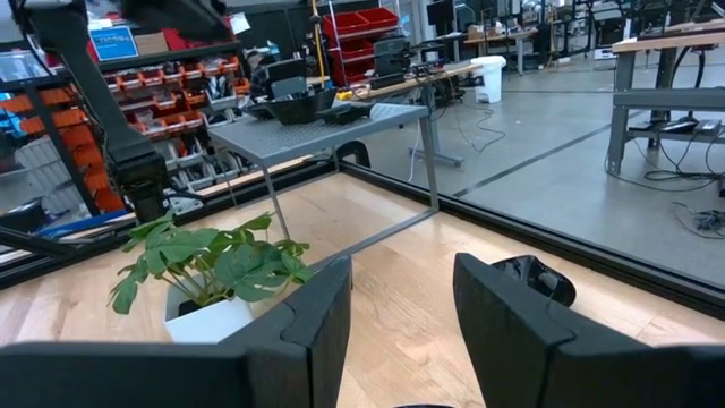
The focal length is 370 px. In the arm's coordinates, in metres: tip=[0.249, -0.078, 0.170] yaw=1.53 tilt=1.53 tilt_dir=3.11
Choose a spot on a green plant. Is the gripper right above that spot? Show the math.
Green plant: pixel (247, 266)
Where the gripper would land: below the picture
Offset right in the picture: about -0.125 m
Offset up in the picture: about 0.164 m
Picture right, in the arm's axes = (cos(yaw), sin(yaw)) = (cos(1.53), sin(1.53)) = (0.041, 0.999)
Picture up, in the arm's axes = (-sin(yaw), cos(yaw)) = (-0.999, 0.041)
Move = offset right * picture right + offset up * picture up = -0.125 * (0.041, 0.999) + 0.164 * (-0.999, 0.041) = (-0.169, -0.118) m
New position = tip + move = (0.249, -0.078) + (-0.169, -0.118) = (0.080, -0.196) m
Length of the move = sqrt((-0.169)^2 + (-0.118)^2) = 0.206 m
Lined up (within 0.02 m)? 0.206 >= 0.02, so no
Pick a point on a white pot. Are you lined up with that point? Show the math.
White pot: pixel (205, 326)
Where the gripper would land: below the picture
Offset right in the picture: about -0.183 m
Offset up in the picture: about 0.165 m
Picture right, in the arm's axes = (cos(yaw), sin(yaw)) = (cos(1.53), sin(1.53)) = (0.041, 0.999)
Picture up, in the arm's axes = (-sin(yaw), cos(yaw)) = (-0.999, 0.041)
Move = offset right * picture right + offset up * picture up = -0.183 * (0.041, 0.999) + 0.165 * (-0.999, 0.041) = (-0.172, -0.176) m
New position = tip + move = (0.249, -0.078) + (-0.172, -0.176) = (0.077, -0.254) m
Length of the move = sqrt((-0.172)^2 + (-0.176)^2) = 0.246 m
Lined up (within 0.02 m)? 0.246 >= 0.02, so no
